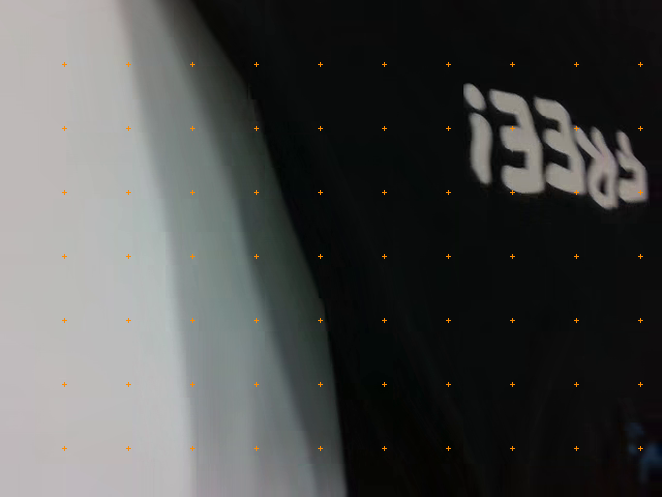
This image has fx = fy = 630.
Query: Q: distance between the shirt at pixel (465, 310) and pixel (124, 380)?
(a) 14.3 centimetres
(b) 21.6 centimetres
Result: a
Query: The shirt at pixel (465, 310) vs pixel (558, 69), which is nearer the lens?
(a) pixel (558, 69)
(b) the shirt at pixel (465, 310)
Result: b
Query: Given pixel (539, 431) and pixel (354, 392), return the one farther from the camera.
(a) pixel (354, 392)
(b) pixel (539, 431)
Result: b
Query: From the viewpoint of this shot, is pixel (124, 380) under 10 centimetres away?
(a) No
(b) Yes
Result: a
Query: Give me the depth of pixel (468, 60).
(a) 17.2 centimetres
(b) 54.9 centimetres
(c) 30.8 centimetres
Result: c
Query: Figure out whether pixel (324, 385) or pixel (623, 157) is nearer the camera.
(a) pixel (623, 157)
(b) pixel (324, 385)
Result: b
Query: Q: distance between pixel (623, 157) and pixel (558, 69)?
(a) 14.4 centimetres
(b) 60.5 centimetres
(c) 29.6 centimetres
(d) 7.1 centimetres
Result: d
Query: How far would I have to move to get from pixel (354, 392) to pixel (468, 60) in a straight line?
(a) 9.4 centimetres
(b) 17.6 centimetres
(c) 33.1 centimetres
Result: b
